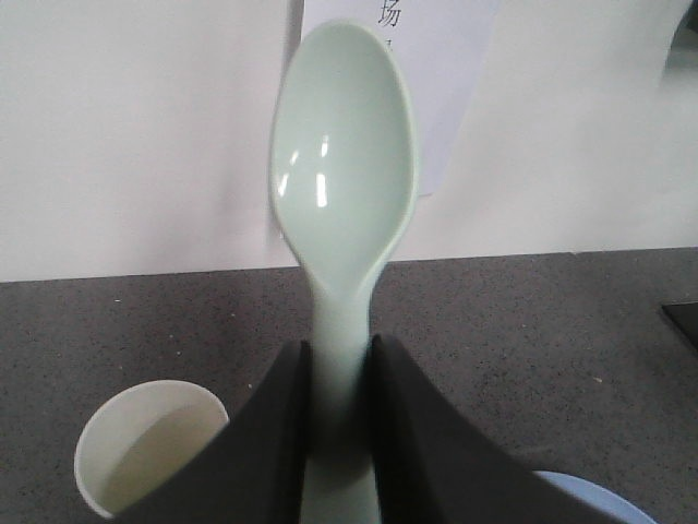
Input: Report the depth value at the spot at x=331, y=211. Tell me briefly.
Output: From the lens, the spot at x=331, y=211 is about 127 millimeters away.
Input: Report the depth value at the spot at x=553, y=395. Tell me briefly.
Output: From the lens, the spot at x=553, y=395 is about 557 millimeters away.
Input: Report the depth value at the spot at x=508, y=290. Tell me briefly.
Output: From the lens, the spot at x=508, y=290 is about 668 millimeters away.
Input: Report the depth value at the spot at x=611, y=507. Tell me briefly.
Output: From the lens, the spot at x=611, y=507 is about 447 millimeters away.
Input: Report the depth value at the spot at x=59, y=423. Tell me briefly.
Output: From the lens, the spot at x=59, y=423 is about 456 millimeters away.
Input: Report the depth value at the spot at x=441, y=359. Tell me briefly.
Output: From the lens, the spot at x=441, y=359 is about 569 millimeters away.
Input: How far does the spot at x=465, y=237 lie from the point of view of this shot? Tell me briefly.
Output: Seen from the camera, the spot at x=465, y=237 lies at a depth of 676 millimeters.
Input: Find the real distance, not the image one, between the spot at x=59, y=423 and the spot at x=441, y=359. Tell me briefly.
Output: distance from the spot at x=59, y=423 to the spot at x=441, y=359 is roughly 358 millimeters
